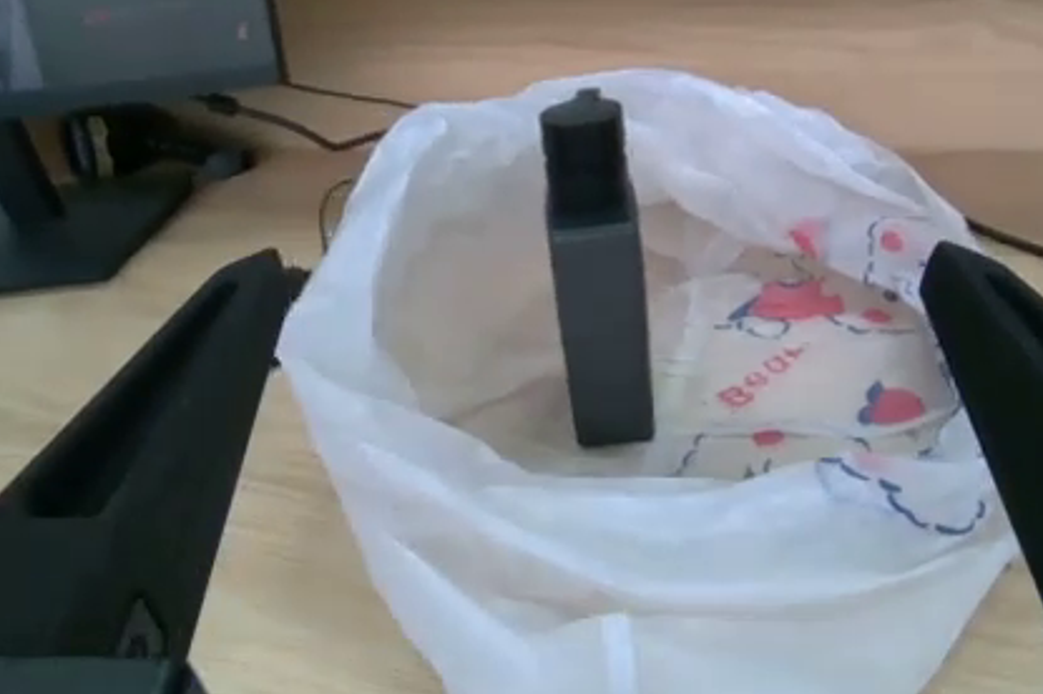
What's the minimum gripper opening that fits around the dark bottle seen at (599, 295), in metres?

0.034 m

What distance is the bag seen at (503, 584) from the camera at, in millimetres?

249 mm

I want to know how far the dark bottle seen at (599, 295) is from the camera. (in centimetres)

31.2 cm

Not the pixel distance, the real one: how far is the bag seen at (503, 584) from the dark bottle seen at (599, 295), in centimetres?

11.4 cm

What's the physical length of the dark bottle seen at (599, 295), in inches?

5.7 in

